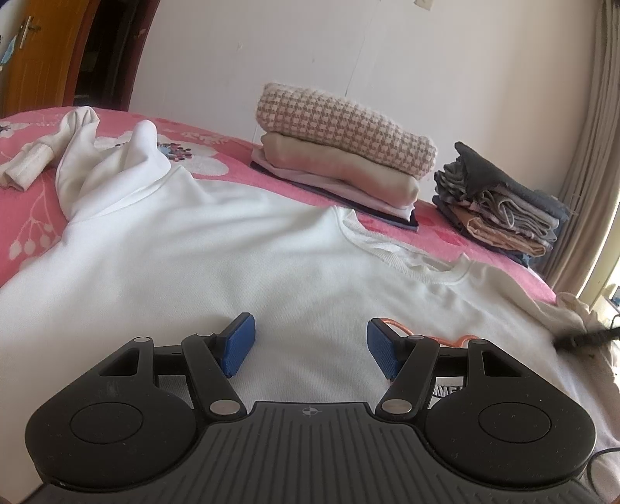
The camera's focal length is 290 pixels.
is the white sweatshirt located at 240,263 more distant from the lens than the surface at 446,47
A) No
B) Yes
A
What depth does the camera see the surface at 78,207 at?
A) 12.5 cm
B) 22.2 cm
A
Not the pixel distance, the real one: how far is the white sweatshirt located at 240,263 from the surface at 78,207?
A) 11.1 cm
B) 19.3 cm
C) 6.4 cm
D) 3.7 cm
A
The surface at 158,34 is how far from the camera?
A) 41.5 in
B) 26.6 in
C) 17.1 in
A
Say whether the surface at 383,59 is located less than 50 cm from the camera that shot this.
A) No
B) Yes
A
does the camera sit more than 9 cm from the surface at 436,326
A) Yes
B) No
A
